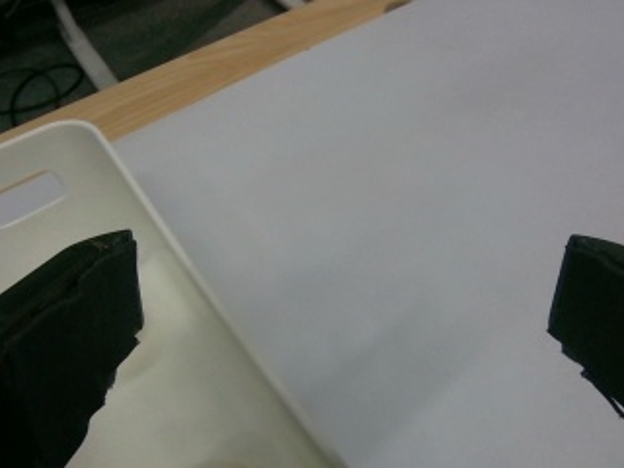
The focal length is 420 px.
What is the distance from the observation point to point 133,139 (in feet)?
1.094

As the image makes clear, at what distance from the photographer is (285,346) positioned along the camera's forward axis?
9.40 inches

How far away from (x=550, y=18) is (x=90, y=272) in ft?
1.653

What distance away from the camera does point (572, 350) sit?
0.081 metres

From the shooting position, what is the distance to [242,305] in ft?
0.830

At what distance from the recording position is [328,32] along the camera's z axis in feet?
1.424

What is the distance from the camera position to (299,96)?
36.2 cm

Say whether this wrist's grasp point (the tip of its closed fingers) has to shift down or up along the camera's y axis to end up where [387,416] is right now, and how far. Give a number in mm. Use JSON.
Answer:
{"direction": "down", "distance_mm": 86}

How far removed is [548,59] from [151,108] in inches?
14.48

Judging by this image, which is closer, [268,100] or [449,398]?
[449,398]

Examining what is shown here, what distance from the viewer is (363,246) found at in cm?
27.6

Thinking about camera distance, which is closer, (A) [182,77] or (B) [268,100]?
(B) [268,100]

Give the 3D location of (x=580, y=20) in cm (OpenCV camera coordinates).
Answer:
(26.9, -21.4, 42.4)

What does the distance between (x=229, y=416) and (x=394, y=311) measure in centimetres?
10.9

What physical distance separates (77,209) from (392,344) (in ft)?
0.642

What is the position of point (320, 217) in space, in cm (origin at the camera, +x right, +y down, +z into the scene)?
(0.6, -1.1, 28.9)

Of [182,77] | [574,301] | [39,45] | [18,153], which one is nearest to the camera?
[574,301]

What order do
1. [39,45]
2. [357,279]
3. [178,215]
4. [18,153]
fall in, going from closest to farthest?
[18,153] → [357,279] → [178,215] → [39,45]

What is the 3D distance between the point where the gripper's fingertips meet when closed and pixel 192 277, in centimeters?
7.3

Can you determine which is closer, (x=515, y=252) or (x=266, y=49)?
(x=515, y=252)

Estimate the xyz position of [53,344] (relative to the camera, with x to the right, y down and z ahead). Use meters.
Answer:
(-0.038, 0.016, 0.062)

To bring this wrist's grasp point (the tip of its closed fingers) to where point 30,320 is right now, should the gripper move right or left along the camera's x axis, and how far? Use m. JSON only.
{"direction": "left", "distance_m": 0.048}

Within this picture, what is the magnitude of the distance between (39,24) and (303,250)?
1869mm

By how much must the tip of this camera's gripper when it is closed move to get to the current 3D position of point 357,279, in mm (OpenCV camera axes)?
(20, 21, 149)

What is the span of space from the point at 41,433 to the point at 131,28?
1.821m

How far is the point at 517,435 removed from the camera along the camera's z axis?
0.213 metres

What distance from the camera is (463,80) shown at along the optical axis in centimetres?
37.1
